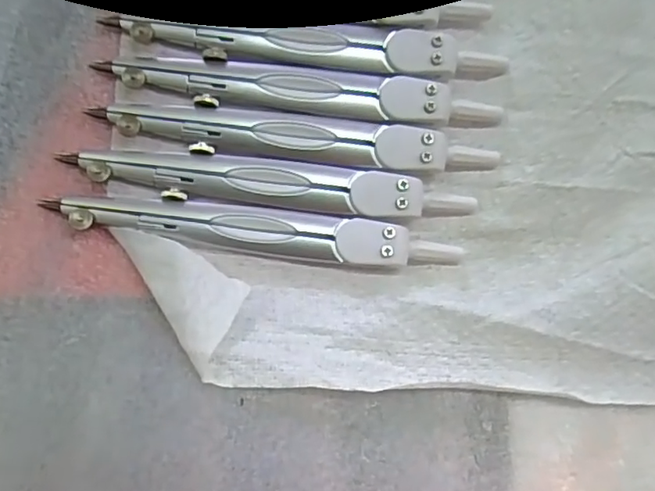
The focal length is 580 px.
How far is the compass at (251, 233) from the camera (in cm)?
18.0
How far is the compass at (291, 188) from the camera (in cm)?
18.2
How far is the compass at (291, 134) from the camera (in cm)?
18.5
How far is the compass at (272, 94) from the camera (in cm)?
18.6
